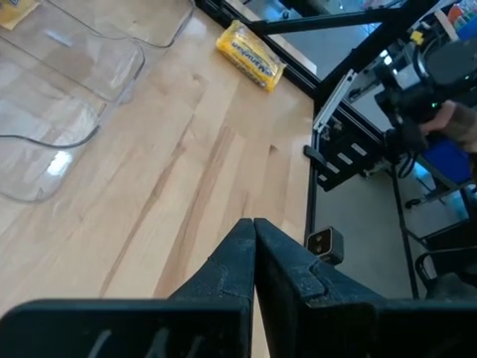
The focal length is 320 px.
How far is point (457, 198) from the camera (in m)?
3.261
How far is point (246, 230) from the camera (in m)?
0.095
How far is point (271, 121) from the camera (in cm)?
59.8
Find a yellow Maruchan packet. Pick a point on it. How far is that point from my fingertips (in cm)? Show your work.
Where the fingertips would meet: at (255, 238), depth: about 11.0 cm
Yellow Maruchan packet: at (240, 46), depth: about 61.6 cm
Ahead = object depth - fingertip depth = 61.6 - 11.0 = 50.6 cm
Right of the fingertips: about 2.0 cm
Down from the fingertips: about -28.0 cm
Total distance = sqrt(ahead^2 + right^2 + down^2) = sqrt(50.6^2 + 2.0^2 + (-28.0)^2) = 57.9 cm
